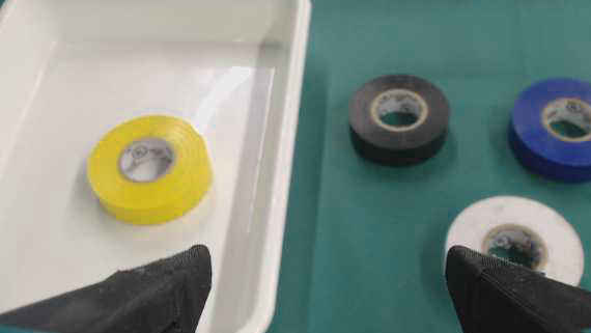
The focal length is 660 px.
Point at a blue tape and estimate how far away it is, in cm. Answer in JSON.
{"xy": [572, 160], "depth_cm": 40.9}
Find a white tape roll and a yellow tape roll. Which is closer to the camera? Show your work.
White tape roll: pixel (516, 229), depth ≈ 38.5 cm
Yellow tape roll: pixel (148, 168), depth ≈ 42.9 cm
Compare the depths: 38.5 < 42.9
Closer: white tape roll
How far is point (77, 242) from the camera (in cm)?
41.0
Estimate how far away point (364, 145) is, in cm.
42.9
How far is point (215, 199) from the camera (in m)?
0.424
